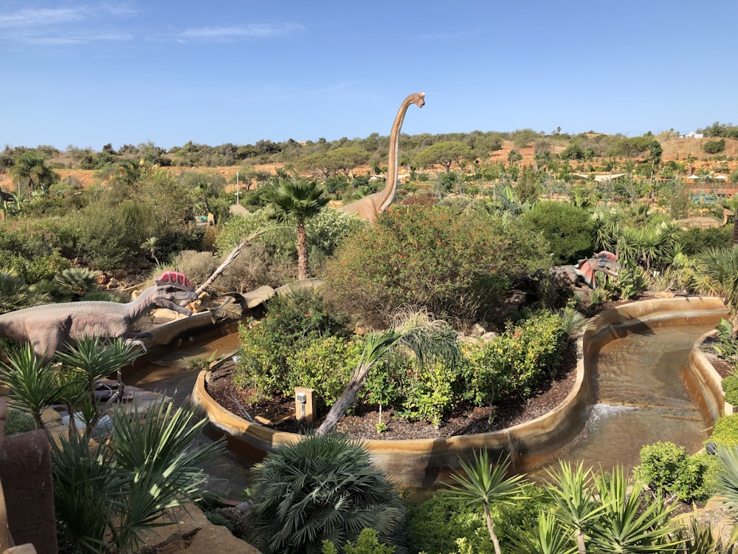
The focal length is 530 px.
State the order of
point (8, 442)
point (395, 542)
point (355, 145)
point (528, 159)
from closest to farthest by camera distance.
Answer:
point (8, 442)
point (395, 542)
point (528, 159)
point (355, 145)

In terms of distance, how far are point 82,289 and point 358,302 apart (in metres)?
7.49

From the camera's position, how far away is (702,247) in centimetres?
1695

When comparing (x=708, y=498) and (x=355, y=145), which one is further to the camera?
(x=355, y=145)

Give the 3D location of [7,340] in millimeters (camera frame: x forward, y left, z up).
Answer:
(7582, 5133, -895)

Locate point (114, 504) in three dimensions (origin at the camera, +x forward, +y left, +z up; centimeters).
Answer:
(321, 153, -137)

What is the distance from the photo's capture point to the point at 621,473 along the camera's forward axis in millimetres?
3477

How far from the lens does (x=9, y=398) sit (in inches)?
186

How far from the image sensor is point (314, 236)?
53.0ft

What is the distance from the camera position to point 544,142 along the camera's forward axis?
7175 centimetres

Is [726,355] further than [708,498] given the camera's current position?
Yes

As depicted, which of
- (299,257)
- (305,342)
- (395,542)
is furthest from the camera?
(299,257)

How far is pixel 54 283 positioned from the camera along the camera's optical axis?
1202cm

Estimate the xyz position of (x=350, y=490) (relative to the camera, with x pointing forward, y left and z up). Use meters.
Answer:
(4.65, 0.16, -1.86)

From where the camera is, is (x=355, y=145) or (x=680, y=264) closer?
(x=680, y=264)

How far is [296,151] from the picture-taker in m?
72.8

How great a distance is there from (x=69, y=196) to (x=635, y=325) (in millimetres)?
23010

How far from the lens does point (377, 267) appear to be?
366 inches

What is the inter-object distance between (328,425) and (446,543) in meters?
2.02

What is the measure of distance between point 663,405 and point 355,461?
735 centimetres

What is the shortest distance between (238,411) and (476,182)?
41.3 metres

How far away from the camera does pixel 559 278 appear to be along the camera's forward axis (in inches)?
559

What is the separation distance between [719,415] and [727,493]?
497 centimetres
